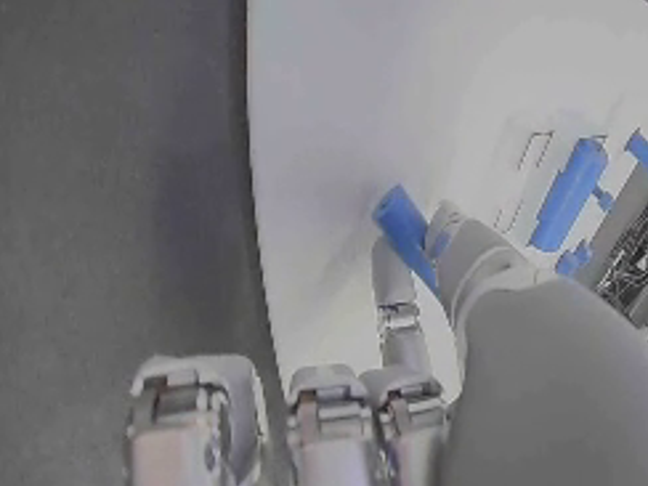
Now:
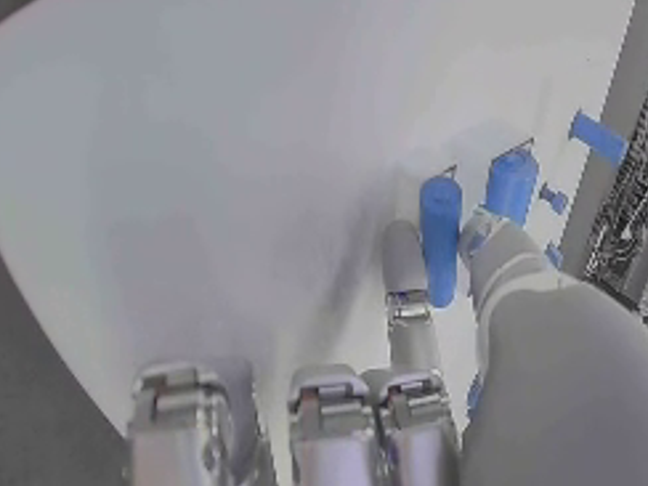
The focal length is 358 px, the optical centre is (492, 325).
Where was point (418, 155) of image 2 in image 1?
[527, 113]
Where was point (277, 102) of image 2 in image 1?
[465, 26]
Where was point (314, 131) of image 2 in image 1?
[477, 60]
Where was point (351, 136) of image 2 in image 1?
[496, 76]
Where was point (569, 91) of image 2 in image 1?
[634, 109]
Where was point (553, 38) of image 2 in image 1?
[634, 62]
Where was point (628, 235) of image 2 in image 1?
[643, 265]
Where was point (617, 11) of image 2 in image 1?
out of view
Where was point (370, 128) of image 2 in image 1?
[507, 77]
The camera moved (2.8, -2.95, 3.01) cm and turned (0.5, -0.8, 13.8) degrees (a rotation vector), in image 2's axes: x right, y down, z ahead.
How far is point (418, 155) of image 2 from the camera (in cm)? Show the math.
Match in image 1: (527, 113)
Lens distortion: too large to triangulate
Depth ≈ 13.1 cm
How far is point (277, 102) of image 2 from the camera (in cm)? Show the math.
Match in image 1: (465, 26)
Lens distortion: too large to triangulate
Depth ≈ 7.4 cm
